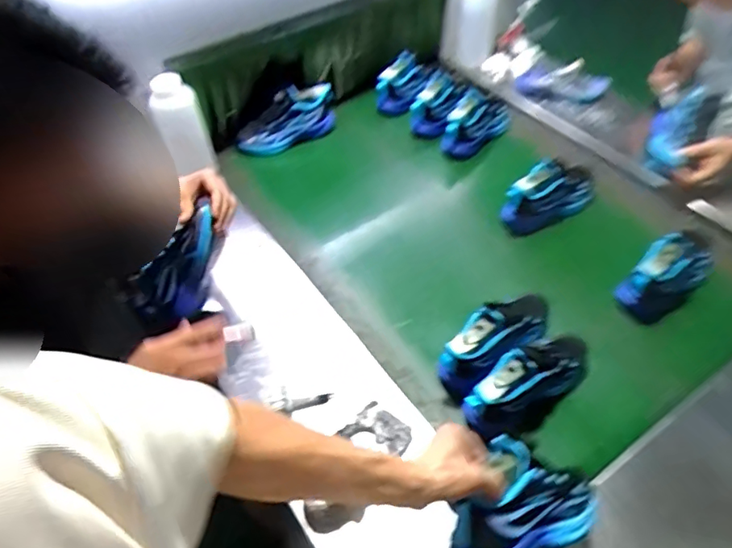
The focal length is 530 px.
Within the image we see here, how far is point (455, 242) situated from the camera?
51.86 inches

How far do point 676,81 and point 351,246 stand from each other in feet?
2.964

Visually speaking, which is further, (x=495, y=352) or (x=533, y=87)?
(x=533, y=87)

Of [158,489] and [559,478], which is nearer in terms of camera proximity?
[158,489]

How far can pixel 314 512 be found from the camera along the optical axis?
2.507 ft

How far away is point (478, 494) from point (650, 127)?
3.706 feet

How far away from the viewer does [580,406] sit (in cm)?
91.0

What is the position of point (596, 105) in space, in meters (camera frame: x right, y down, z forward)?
(0.618, -0.451, 1.430)

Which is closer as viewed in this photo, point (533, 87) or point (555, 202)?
point (555, 202)

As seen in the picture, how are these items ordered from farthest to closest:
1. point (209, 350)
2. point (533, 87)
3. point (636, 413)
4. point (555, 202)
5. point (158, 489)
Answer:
point (533, 87)
point (555, 202)
point (636, 413)
point (209, 350)
point (158, 489)

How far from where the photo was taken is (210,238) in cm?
93.4

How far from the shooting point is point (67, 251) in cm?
122.8

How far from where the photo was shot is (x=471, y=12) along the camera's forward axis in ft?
5.063

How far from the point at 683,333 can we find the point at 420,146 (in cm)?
76.8

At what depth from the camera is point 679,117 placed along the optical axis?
123.5 centimetres

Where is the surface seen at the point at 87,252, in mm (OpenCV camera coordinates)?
(-646, -50, 1234)

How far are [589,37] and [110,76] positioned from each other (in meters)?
1.443

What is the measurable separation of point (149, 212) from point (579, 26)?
53.22 inches

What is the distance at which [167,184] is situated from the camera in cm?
112.2

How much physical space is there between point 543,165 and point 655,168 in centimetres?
31.6

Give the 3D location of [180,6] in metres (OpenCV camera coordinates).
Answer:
(-0.410, -0.593, 1.181)

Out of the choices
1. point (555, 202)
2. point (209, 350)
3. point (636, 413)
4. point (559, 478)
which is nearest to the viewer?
point (559, 478)

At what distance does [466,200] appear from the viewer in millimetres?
1359
